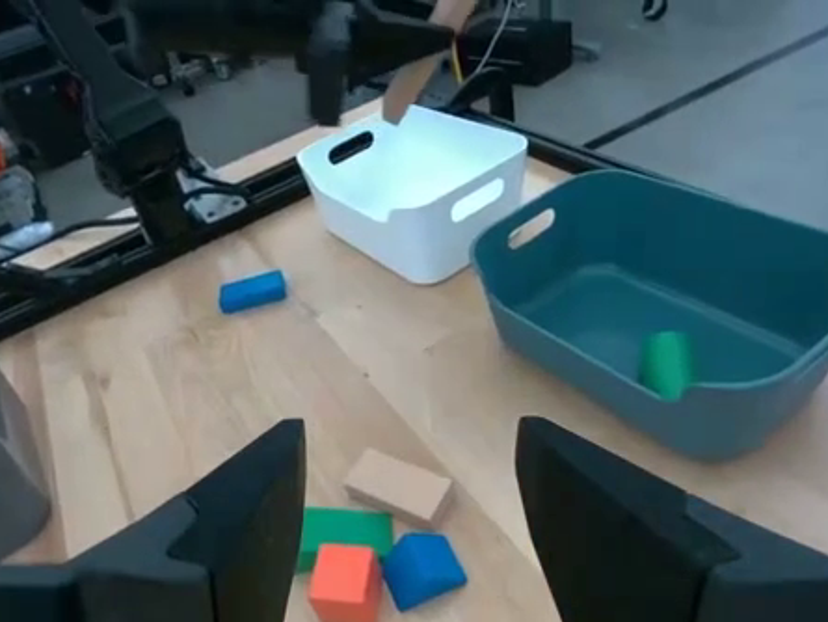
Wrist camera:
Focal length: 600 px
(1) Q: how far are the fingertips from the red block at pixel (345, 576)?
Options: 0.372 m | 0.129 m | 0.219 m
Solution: 0.219 m
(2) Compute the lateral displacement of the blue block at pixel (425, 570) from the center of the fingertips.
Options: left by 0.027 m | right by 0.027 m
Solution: right by 0.027 m
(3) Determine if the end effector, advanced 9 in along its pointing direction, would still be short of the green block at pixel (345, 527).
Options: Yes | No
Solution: No
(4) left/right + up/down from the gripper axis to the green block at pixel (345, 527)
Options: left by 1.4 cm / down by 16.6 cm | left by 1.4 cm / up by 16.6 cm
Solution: left by 1.4 cm / down by 16.6 cm
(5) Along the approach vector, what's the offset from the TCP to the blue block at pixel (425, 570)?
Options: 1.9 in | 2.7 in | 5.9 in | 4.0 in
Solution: 5.9 in
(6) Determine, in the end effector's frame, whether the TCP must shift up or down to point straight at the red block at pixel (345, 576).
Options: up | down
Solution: down
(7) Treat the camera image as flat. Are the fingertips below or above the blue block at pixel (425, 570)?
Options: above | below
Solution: above
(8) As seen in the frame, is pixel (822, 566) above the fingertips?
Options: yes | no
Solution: no
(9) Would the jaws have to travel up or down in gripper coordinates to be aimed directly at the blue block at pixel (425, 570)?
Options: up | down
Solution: down
